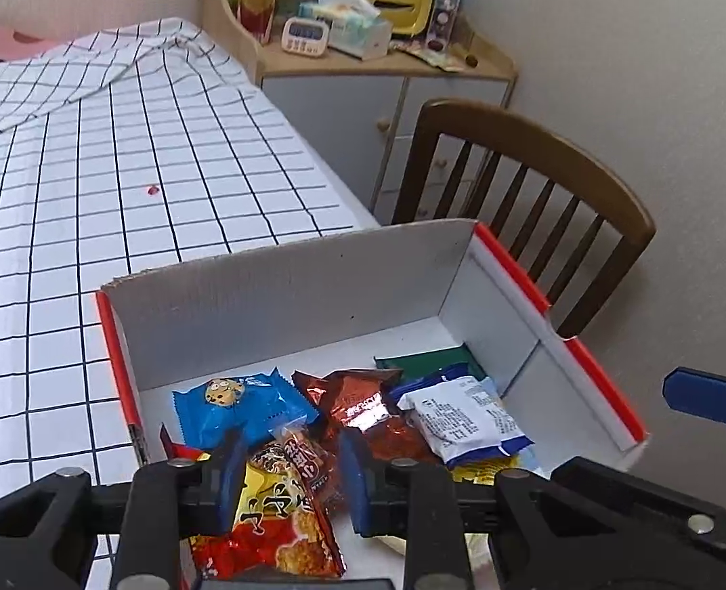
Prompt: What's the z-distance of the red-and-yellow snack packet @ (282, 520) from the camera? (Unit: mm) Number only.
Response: 248

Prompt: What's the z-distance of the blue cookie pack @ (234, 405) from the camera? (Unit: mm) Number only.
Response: 301

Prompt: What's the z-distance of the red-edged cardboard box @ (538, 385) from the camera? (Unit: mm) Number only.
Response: 355

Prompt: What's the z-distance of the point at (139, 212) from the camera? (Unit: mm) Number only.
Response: 476

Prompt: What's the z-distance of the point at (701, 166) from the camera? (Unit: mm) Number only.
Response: 729

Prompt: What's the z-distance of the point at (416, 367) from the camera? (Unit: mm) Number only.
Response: 393

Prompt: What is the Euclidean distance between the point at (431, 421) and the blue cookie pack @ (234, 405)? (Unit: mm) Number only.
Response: 122

